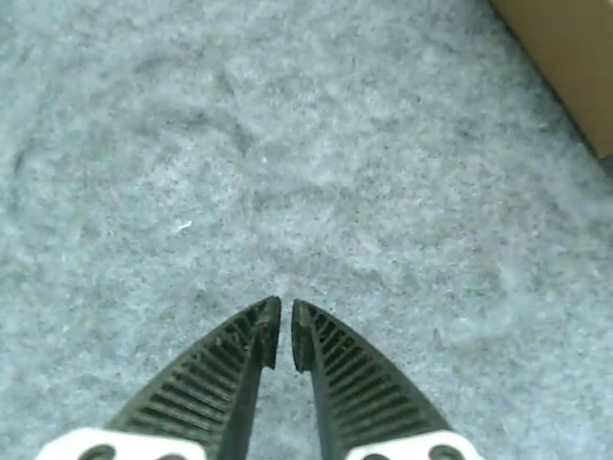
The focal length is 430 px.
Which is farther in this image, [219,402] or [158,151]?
[158,151]

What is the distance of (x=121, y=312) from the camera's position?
14.8 cm

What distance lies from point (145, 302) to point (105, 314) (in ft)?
0.046

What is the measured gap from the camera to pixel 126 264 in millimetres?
151

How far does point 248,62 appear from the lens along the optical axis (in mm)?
162

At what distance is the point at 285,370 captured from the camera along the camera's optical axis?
14.2 cm

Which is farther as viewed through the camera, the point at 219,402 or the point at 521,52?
the point at 521,52

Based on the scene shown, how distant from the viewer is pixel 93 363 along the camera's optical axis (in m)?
0.146

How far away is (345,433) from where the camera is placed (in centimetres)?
8.1

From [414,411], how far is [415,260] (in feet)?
0.225

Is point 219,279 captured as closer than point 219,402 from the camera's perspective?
No

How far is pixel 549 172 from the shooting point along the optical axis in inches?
5.90

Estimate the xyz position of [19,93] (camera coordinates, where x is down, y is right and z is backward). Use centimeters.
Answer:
(-5.2, -11.3, -16.4)

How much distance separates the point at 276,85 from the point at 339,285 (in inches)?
3.02

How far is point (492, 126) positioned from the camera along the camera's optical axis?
0.154 metres

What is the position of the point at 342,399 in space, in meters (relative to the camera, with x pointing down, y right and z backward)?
(0.035, 0.005, -0.090)

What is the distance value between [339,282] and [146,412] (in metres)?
0.077

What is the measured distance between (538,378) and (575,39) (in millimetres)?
106

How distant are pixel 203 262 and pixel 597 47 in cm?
14.0

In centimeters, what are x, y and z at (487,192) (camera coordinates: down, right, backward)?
(-1.3, 5.9, -15.0)

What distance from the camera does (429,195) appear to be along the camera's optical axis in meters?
0.150
